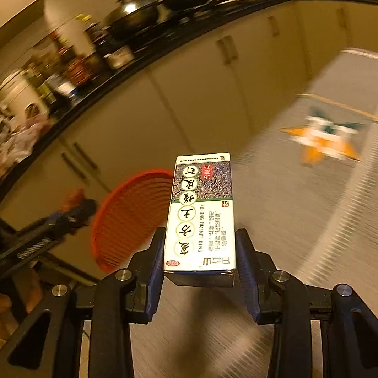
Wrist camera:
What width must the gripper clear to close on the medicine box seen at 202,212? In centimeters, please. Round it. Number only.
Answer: 3
